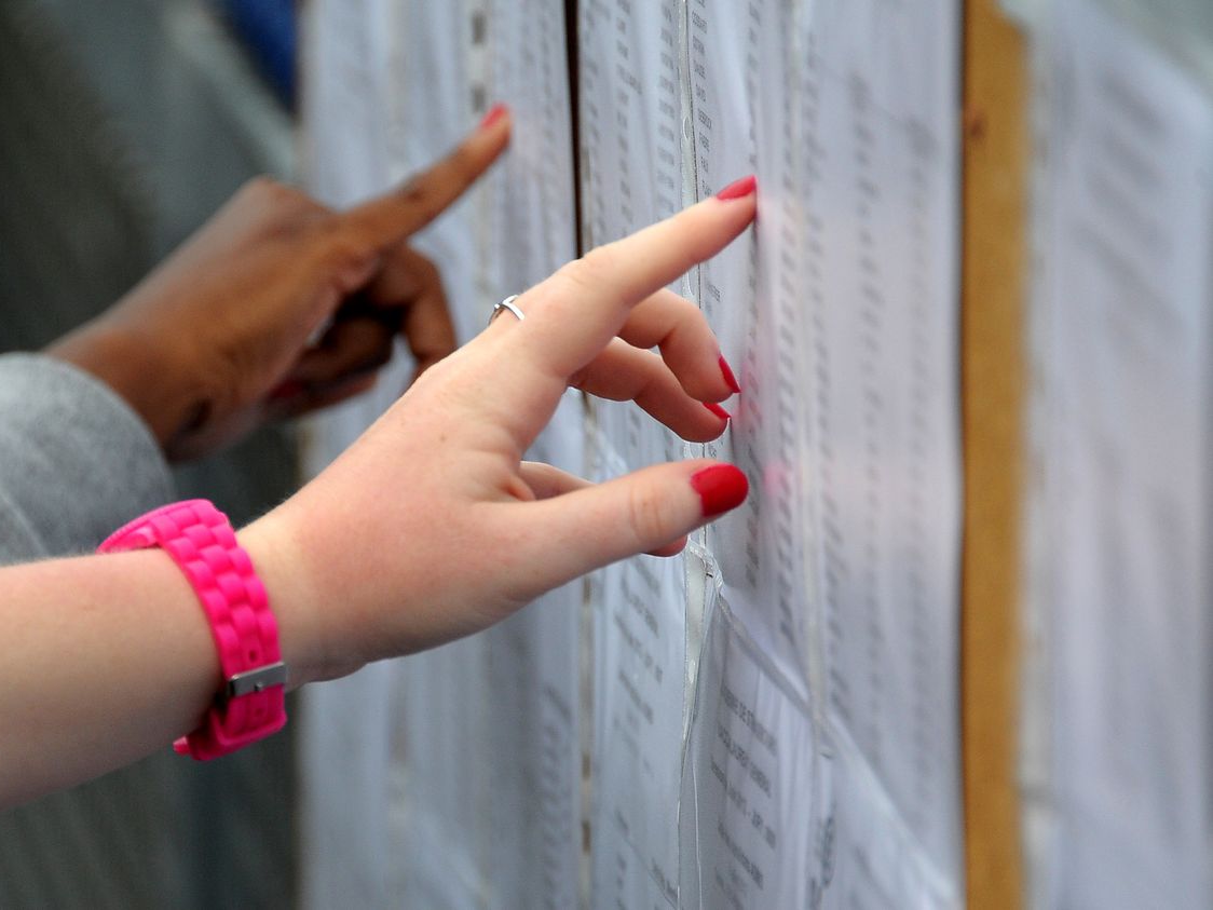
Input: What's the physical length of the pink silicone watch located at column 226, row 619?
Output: 2.6in
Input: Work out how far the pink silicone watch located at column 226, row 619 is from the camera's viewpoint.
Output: 24.9in
